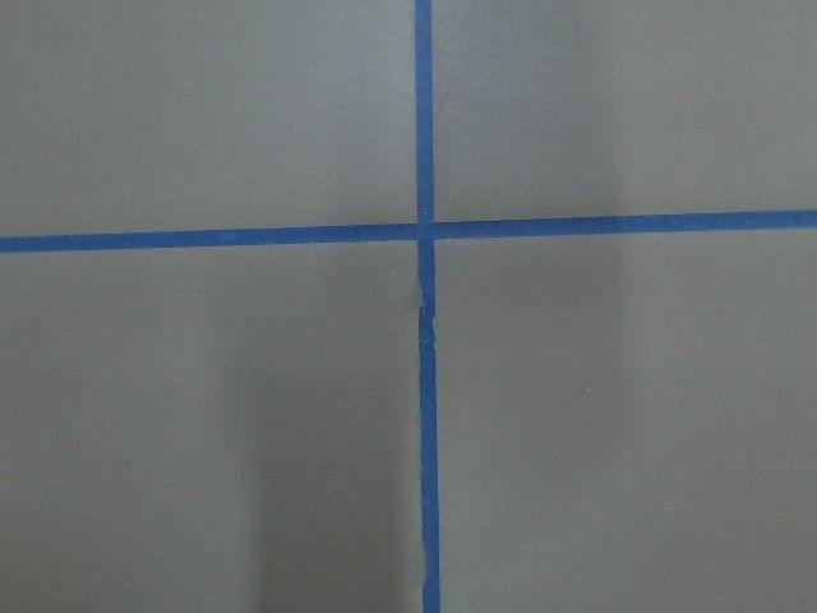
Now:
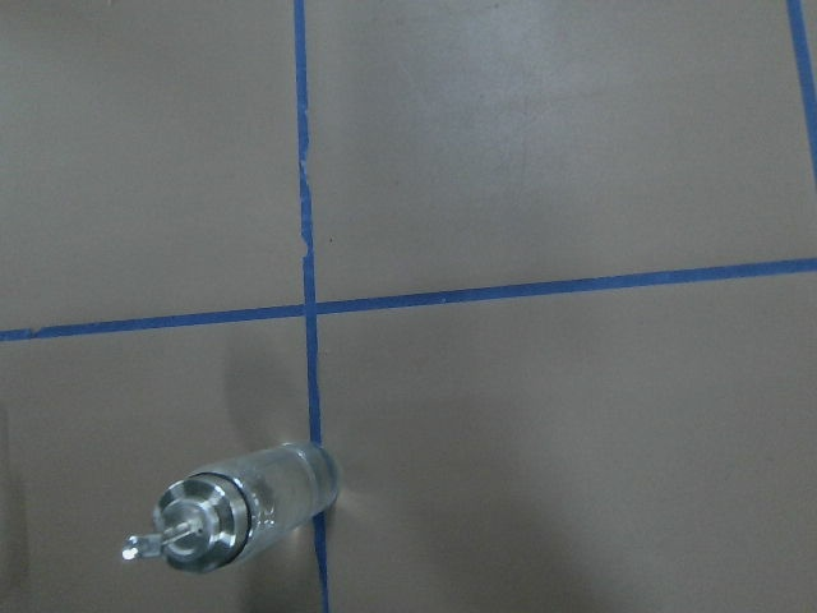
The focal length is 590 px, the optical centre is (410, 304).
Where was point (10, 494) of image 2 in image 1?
out of view
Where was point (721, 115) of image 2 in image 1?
[321, 35]
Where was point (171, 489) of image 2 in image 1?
out of view
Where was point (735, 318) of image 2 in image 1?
[308, 293]
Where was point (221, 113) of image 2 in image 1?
out of view
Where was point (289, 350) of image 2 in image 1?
out of view
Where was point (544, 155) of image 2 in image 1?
[109, 71]
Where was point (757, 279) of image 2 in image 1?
[339, 246]
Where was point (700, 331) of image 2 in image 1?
[266, 307]
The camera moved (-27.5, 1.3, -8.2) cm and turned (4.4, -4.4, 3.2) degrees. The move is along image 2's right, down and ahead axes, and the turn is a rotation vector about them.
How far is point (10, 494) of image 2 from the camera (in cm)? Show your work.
In image 1: out of view, so can't triangulate
Depth ≈ 52.4 cm
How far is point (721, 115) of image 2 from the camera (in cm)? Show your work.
In image 1: (321, 35)
Lens distortion: small
Corrected for the turn = (321, 35) rotated by (-4.4, 4.4, -3.2) degrees = (356, 94)
Shift in x = 356 - 721 = -365 px
Pixels from centre = 356 - 410 = -54 px
Depth = (focal length * move right - pixels from centre * move ahead) / shift = (590 * (-27.5) - (-54) * (-8.2)) / (-365) = (-16225 - 442.8) / (-365) = -16667.8 / (-365) = 45.7 cm
